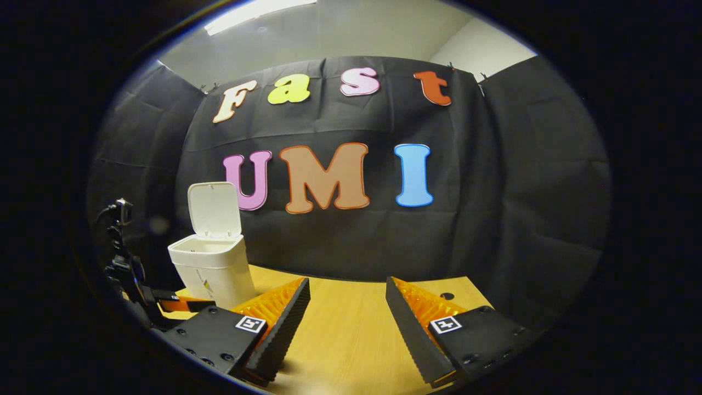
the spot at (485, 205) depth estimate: 24 in.
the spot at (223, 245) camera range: 18 in.
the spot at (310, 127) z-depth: 27 in.
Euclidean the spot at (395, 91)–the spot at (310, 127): 17 in.
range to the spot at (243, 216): 31 in.
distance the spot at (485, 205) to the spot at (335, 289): 29 in.
